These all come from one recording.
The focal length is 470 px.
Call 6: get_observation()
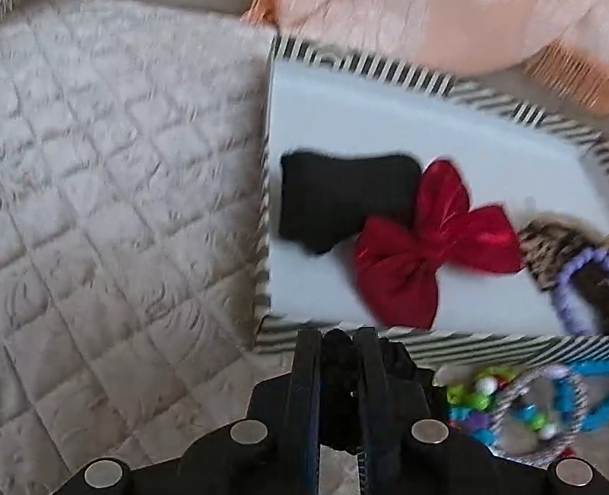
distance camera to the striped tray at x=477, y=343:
20.1 cm
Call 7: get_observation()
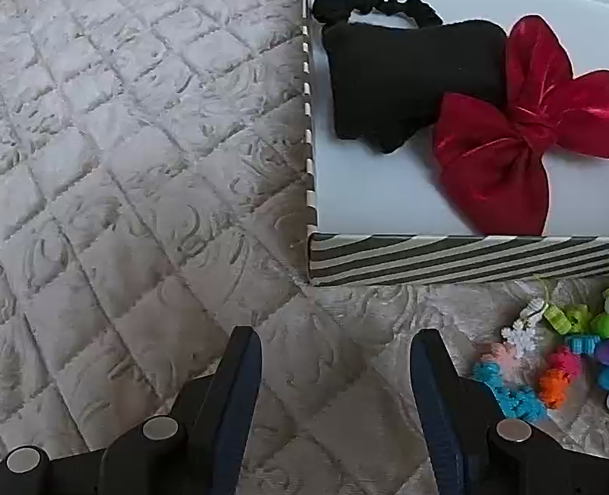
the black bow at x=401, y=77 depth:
16.4 cm
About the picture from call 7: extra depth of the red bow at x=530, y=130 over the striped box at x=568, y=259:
2.6 cm
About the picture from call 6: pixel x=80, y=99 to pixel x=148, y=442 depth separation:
11.2 cm
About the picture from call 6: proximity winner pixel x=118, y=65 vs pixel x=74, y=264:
pixel x=74, y=264
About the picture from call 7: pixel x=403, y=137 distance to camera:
17.8 cm
